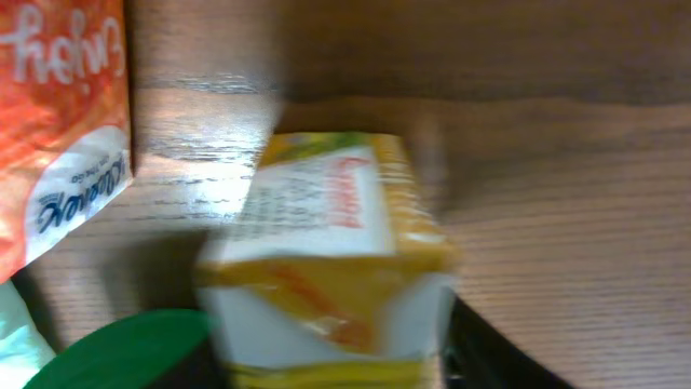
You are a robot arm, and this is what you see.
Tell me the distance from the camera to the spot at (212, 205). Give it in centimeters. Leave out the unit.
Answer:
10.9
How much distance separates the camera from the spot at (565, 350)? Give it in centimeters. Leave out the unit.
Answer:
14.3
dist the spot at (600, 80) to the spot at (565, 350)? Give it in centimeters. Leave out the unit.
Answer:
11.0
Report the point-to-point distance between the spot at (70, 322) and the spot at (212, 205). Give it in centimeters. Leave out the unit.
Answer:
8.1
Which sits in front relative to the camera, the spot at (70, 322) or the spot at (560, 43)?
Answer:
spot at (560, 43)
Compute the depth of the spot at (195, 157) in camera coordinates. Give it in centimeters. Leave out the unit.
Answer:
10.1
Estimate the distance between the camera and the spot at (610, 81). Give it in centimeters. Leave out the unit.
Answer:
9.2
